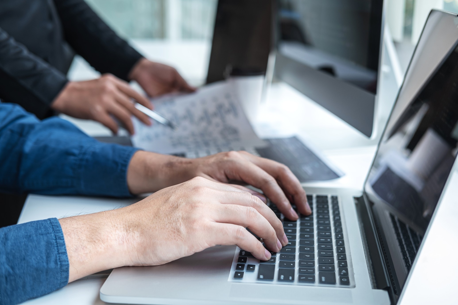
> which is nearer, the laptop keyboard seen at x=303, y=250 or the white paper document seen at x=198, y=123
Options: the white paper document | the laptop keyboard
the laptop keyboard
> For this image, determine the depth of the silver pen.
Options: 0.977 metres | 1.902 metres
0.977 metres
